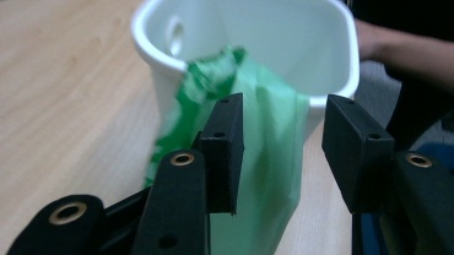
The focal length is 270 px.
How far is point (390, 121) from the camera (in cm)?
52.8
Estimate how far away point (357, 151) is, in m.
0.077
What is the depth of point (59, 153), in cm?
24.1
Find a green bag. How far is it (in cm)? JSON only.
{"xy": [282, 112], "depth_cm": 10.9}
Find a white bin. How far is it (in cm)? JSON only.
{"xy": [221, 5], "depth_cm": 22.1}
